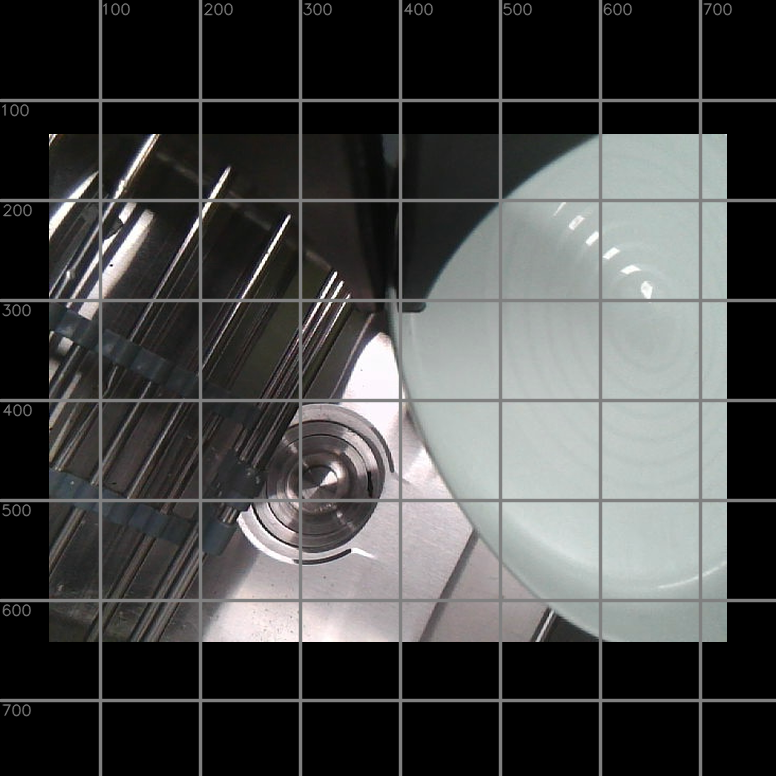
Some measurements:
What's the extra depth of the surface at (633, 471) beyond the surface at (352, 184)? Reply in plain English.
The depth gap between the surface at (352, 184) and the farther surface at (633, 471) is 7.3cm.
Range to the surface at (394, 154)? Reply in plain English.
The range from the camera to the surface at (394, 154) is 10.0cm.
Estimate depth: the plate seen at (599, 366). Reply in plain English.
The plate seen at (599, 366) has a depth from the camera of 14.3cm.
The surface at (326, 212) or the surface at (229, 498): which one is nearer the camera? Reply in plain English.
In the depth comparison of the surface at (326, 212) and the surface at (229, 498), the closer one is the surface at (326, 212).
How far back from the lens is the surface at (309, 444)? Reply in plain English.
The distance from the camera to the surface at (309, 444) comes out to 42.6cm.
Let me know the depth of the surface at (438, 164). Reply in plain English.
The estimated depth of the surface at (438, 164) from the camera is 6.3cm.
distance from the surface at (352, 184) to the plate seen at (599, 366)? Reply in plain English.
distance from the surface at (352, 184) to the plate seen at (599, 366) is roughly 9.7cm
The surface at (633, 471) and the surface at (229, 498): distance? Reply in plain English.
The surface at (229, 498) lies at a distance from the surface at (633, 471) of about 15.3cm.
